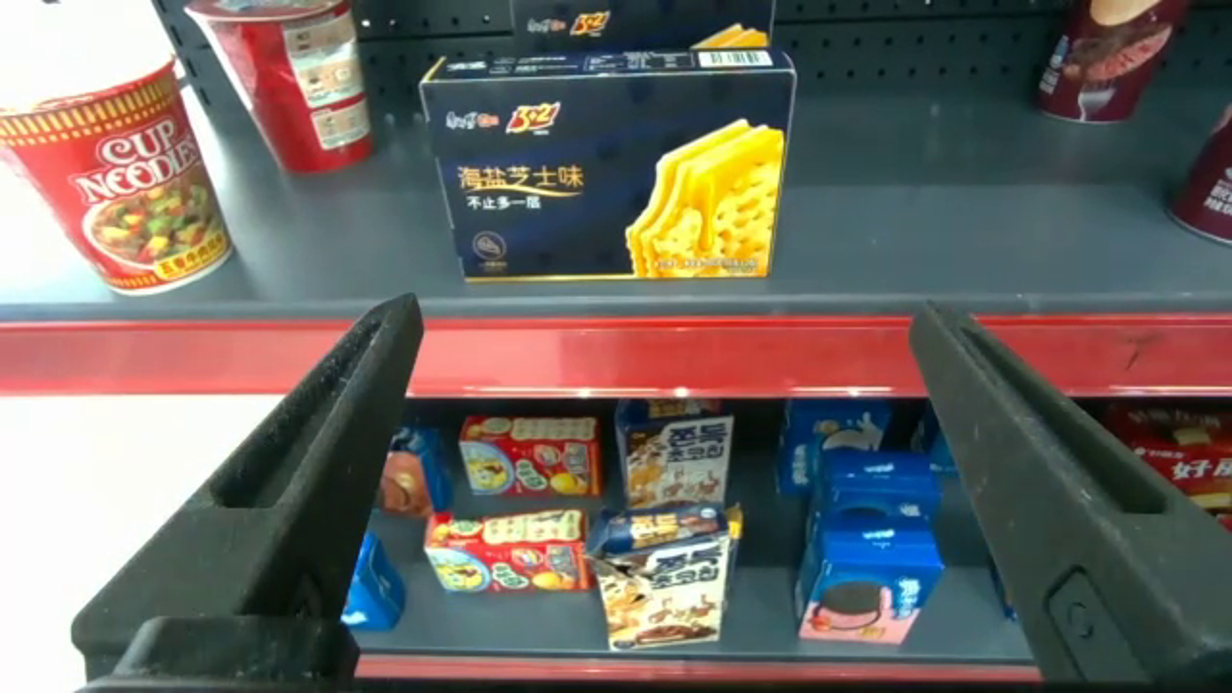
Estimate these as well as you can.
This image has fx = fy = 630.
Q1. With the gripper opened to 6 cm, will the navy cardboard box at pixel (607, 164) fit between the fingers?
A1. No.

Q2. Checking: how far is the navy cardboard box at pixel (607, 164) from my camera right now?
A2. Approximately 293 mm.

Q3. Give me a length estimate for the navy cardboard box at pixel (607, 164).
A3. Approximately 161 mm.

